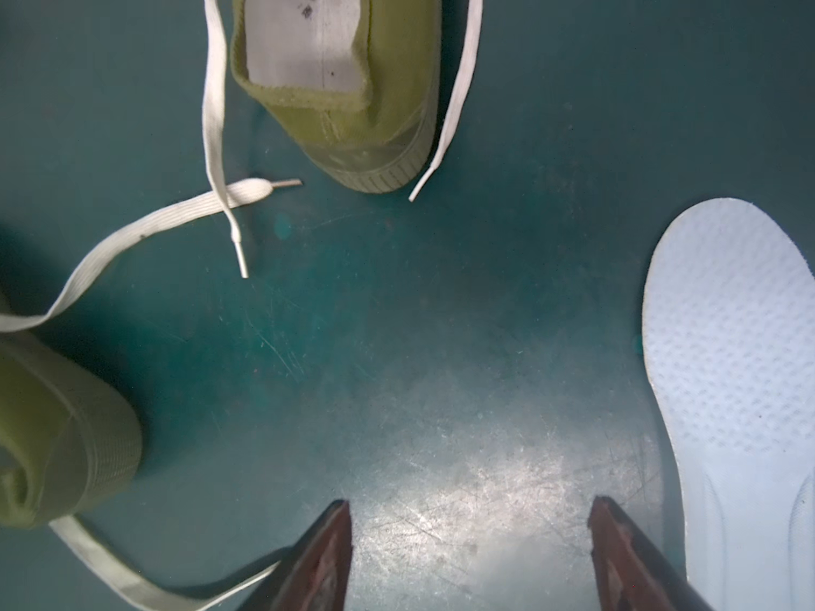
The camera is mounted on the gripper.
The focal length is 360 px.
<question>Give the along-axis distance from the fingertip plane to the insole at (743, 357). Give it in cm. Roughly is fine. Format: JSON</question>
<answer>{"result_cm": 9}</answer>
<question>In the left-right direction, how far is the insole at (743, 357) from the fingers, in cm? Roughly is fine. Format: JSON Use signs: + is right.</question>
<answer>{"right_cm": 14}</answer>
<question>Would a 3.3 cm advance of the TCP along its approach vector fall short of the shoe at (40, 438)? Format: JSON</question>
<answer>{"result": true}</answer>
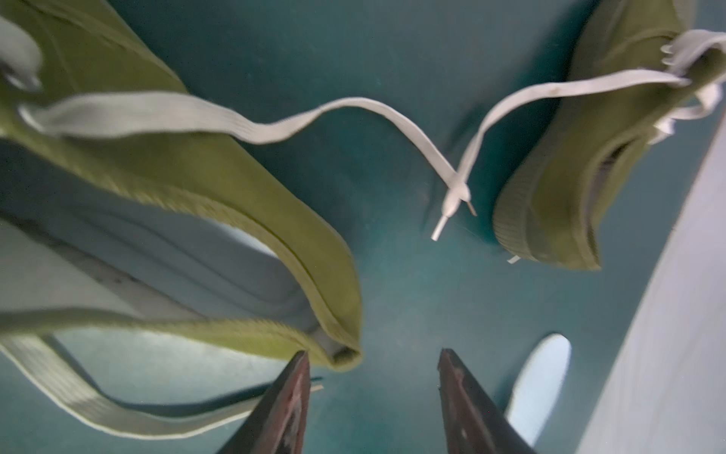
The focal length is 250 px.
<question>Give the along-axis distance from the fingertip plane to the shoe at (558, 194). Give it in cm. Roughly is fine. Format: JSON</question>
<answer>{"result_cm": 12}</answer>
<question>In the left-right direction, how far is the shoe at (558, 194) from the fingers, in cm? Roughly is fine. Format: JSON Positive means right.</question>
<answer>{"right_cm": 14}</answer>
